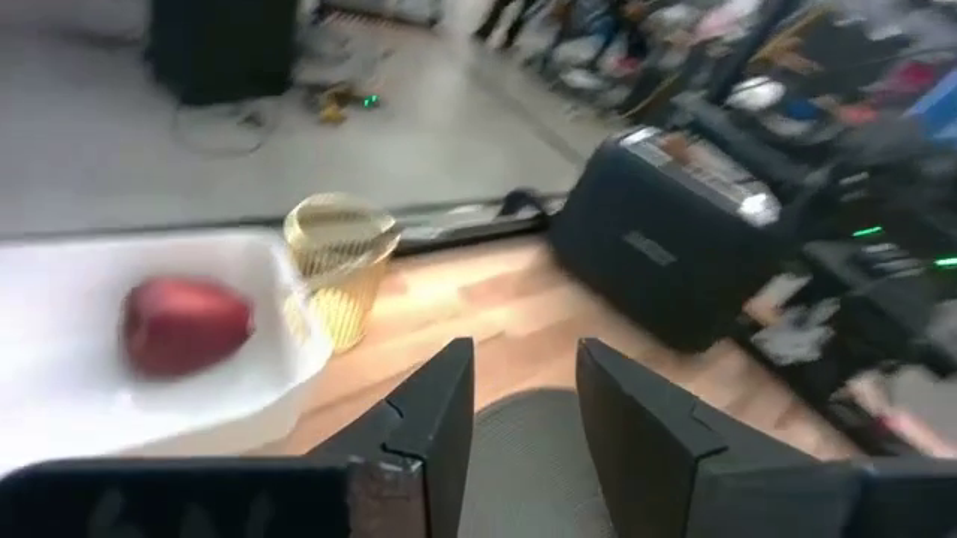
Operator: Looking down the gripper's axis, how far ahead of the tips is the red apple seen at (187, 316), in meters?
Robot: It's 0.180 metres.
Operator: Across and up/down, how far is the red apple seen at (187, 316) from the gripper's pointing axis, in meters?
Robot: You'd move 0.198 metres left and 0.074 metres down.
